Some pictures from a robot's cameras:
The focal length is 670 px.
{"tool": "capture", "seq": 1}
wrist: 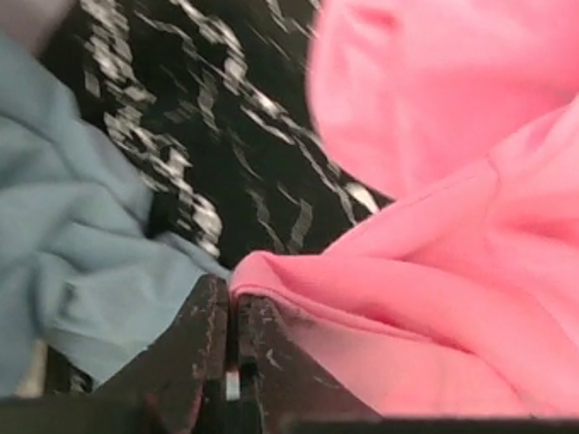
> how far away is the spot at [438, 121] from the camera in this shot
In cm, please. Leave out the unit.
33.3
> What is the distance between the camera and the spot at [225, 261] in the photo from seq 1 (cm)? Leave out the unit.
46.1
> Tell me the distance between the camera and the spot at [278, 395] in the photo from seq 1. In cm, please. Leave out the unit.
8.1
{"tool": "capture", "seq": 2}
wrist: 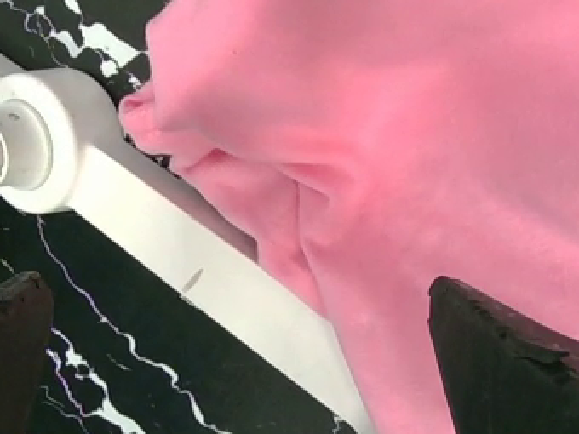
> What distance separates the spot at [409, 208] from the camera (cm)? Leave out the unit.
18.9
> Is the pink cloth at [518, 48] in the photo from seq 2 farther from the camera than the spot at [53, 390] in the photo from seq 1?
No.
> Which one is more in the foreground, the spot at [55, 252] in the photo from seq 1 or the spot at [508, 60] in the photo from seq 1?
spot at [508, 60] in the photo from seq 1
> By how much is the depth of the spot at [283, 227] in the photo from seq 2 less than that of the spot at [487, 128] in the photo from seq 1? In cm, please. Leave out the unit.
11.1
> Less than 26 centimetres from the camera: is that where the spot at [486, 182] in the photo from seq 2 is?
Yes.
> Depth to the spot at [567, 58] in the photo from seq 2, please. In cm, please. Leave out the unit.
16.5
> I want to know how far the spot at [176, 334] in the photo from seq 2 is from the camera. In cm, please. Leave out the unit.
27.2
